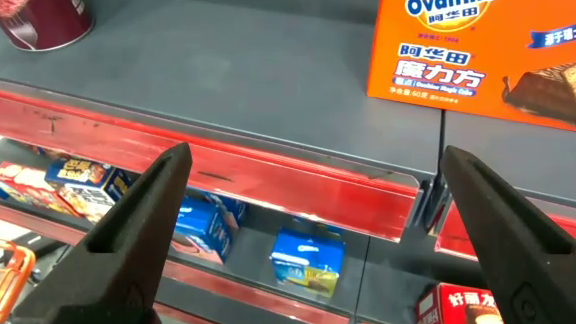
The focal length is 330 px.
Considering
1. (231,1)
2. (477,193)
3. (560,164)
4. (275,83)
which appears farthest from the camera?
(231,1)

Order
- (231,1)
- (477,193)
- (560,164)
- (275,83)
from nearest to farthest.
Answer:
(477,193) → (560,164) → (275,83) → (231,1)

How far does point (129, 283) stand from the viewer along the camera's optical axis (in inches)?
2.93

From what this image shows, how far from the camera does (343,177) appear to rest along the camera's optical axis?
0.643 ft

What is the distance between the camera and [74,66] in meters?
0.266

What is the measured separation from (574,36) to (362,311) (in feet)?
1.606

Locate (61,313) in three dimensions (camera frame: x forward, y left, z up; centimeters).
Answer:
(6.0, 4.1, -2.8)

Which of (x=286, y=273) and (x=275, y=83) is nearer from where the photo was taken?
(x=275, y=83)

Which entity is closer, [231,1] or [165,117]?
[165,117]

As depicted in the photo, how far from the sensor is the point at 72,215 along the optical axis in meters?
0.649

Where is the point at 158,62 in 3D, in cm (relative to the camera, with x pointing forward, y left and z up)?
(26.3, 10.4, 8.0)

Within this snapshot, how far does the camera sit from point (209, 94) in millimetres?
239

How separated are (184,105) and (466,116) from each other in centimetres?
19.3

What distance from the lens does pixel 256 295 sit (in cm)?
57.7

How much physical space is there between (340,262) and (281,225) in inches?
7.28

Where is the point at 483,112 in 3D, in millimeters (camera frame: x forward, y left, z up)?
(208, -126, 32)

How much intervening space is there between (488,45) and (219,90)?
17.2 cm

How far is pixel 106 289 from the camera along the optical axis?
0.066 metres

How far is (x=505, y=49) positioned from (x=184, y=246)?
1.677 ft

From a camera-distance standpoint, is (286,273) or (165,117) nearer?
(165,117)

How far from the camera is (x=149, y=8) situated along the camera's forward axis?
307mm

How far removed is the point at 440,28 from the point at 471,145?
0.073m

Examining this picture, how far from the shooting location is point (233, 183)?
0.758 ft
